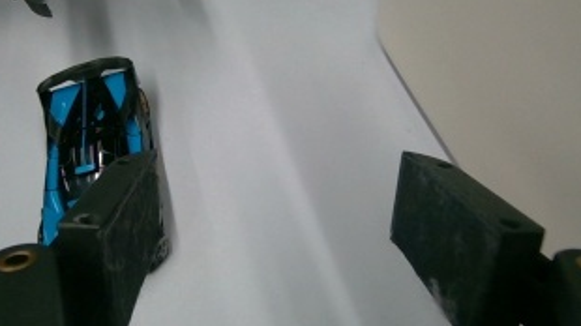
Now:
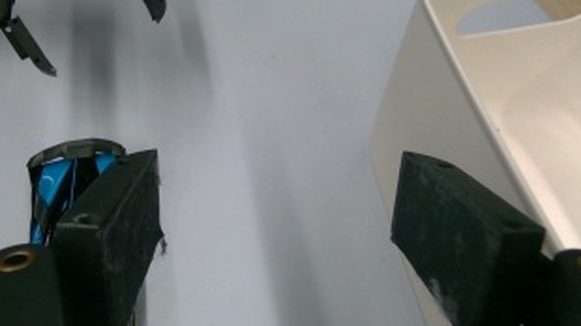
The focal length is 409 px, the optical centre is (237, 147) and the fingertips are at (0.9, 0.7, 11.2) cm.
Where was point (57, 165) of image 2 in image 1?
[66, 90]
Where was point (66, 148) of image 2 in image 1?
[74, 72]
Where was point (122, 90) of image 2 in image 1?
[121, 43]
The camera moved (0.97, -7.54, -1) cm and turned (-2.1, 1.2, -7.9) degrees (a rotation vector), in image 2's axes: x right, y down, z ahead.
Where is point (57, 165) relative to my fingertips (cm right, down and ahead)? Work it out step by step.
Same point in image 1: (66, 90)
Lens distortion: small
Corrected for the turn = (66, 90) rotated by (2.1, -1.2, 7.9) degrees = (65, 50)
Parallax in y = 50 - 165 = -115 px
Pixels from centre = 50 - 147 = -97 px
Depth = (focal length × move down - pixels from centre × move ahead) / parallax = (409 × (-7.54) - (-97) × (-1)) / (-115) = (-3083.86 - 97) / (-115) = -3180.86 / (-115) = 27.7 cm
Right of the camera = (x - centre x) × depth / focal length = (57 - 237) × 27.7 / 409 = -12.2 cm
Down from the camera = (y - centre y) × depth / focal length = (165 - 147) × 27.7 / 409 = 1.2 cm
Offset = (right, down, depth) - fingertips = (-12.2, 1.2, 27.7) - (0.9, 0.7, 11.2) = (-13.1, 0.5, 16.5) cm
Would the fingertips close on that exact spot? no
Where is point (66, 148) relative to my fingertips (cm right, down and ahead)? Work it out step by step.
Same point in image 1: (74, 72)
Lens distortion: small
Corrected for the turn = (74, 72) rotated by (2.1, -1.2, 7.9) degrees = (76, 33)
Parallax in y = 33 - 148 = -115 px
Pixels from centre = 33 - 147 = -114 px
Depth = (focal length × move down - pixels from centre × move ahead) / parallax = (409 × (-7.54) - (-114) × (-1)) / (-115) = (-3083.86 - 114) / (-115) = -3197.86 / (-115) = 27.8 cm
Right of the camera = (x - centre x) × depth / focal length = (66 - 237) × 27.8 / 409 = -11.6 cm
Down from the camera = (y - centre y) × depth / focal length = (148 - 147) × 27.8 / 409 = 0.1 cm
Offset = (right, down, depth) - fingertips = (-11.6, 0.1, 27.8) - (0.9, 0.7, 11.2) = (-12.5, -0.6, 16.6) cm
Would the fingertips close on that exact spot? no
